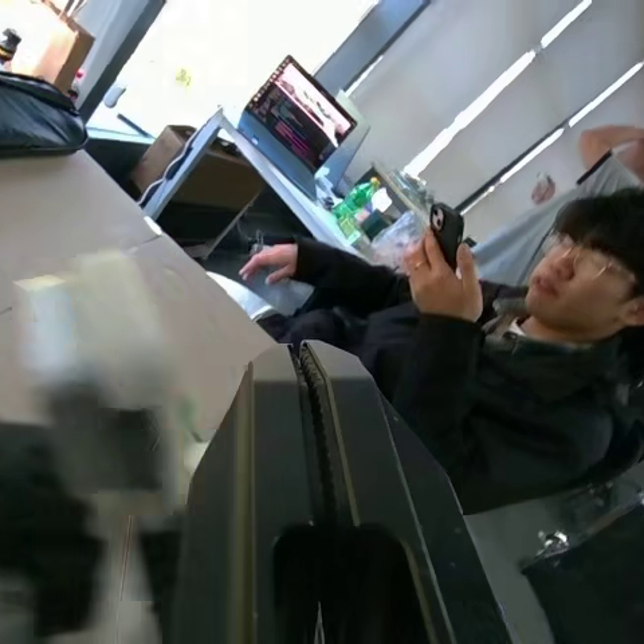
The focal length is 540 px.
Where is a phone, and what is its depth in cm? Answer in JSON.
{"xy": [447, 231], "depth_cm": 68.5}
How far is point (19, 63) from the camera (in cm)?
117.2
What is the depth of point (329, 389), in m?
0.075
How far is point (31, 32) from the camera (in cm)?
115.6
